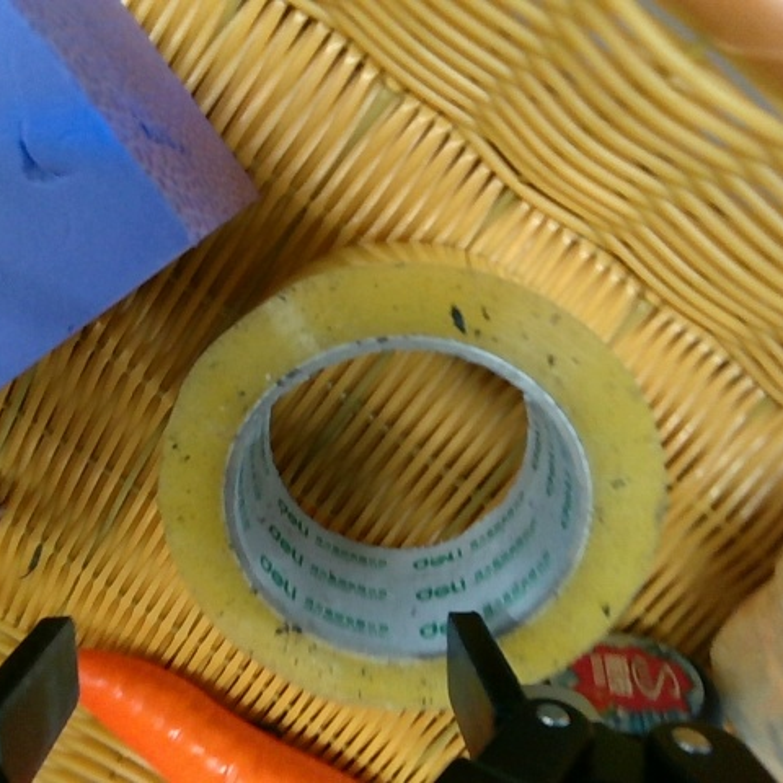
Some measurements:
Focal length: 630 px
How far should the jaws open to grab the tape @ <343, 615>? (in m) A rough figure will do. Just about 0.11 meters.
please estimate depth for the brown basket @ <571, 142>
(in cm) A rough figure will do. Approximately 13 centimeters.
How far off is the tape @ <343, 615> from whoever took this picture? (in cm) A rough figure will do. That's 17 centimeters.
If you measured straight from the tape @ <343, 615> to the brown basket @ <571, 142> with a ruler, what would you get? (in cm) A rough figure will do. That's roughly 13 centimeters.
